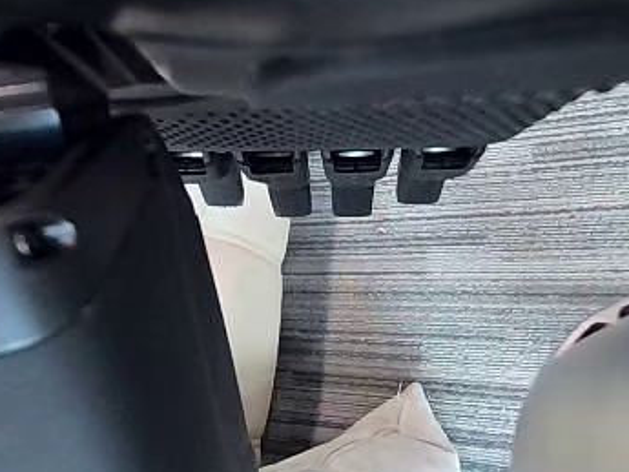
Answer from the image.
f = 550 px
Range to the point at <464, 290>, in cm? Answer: 61.0 cm.
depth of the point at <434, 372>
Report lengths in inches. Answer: 23.5 in.
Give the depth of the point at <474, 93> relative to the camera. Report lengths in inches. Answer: 2.6 in.
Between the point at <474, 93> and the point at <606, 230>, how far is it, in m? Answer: 0.577 m.
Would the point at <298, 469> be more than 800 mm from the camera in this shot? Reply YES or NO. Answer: NO.
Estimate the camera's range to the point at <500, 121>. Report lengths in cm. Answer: 8.0 cm.
